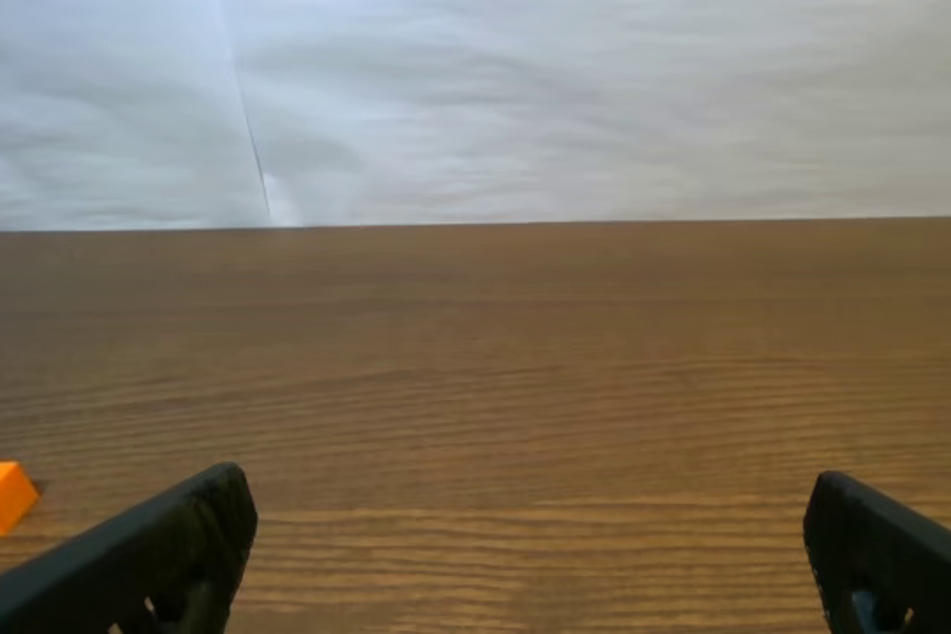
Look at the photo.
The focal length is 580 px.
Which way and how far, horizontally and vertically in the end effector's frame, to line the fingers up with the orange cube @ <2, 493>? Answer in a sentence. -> Shift 271 mm left and 142 mm down.
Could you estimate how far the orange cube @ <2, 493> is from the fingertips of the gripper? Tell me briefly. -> About 336 mm.
